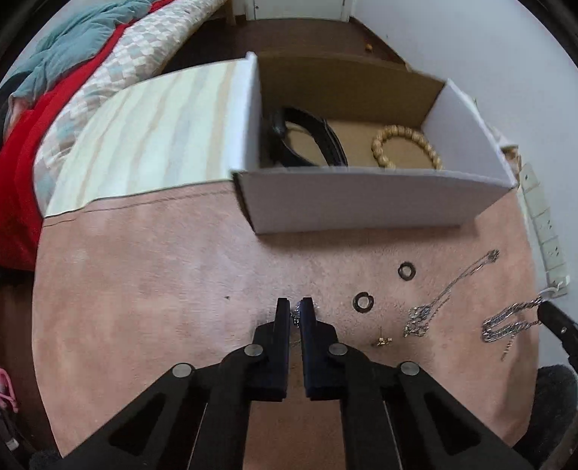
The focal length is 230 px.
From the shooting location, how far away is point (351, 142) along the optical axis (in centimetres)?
18.9

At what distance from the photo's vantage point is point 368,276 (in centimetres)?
14.8

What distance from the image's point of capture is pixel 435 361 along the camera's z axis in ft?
0.41

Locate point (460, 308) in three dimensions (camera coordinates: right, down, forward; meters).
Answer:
(0.135, 0.057, 0.138)

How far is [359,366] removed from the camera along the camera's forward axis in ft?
0.22

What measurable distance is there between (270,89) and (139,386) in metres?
0.25

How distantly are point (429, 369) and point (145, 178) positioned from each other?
10.89 inches

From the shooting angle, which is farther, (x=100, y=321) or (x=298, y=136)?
(x=298, y=136)

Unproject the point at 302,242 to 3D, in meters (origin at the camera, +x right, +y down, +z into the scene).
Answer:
(0.009, 0.005, 0.156)

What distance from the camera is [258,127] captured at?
0.16 metres

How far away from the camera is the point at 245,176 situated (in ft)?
0.31

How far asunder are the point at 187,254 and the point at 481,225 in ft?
0.85

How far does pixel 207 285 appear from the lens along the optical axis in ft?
0.47

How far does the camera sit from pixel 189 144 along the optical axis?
0.618 feet

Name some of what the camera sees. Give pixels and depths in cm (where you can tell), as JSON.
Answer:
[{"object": "black bangle", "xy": [310, 139]}, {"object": "small silver bracelet", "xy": [297, 315]}, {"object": "white box", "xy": [366, 203], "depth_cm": 12.2}, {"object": "thin necklace", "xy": [449, 290]}, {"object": "wooden bead bracelet", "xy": [404, 146]}, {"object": "pink blanket", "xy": [148, 290], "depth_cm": 14.0}]

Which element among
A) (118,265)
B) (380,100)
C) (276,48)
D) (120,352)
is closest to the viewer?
(120,352)

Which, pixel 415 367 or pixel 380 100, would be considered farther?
pixel 380 100

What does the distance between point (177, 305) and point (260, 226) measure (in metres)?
0.08
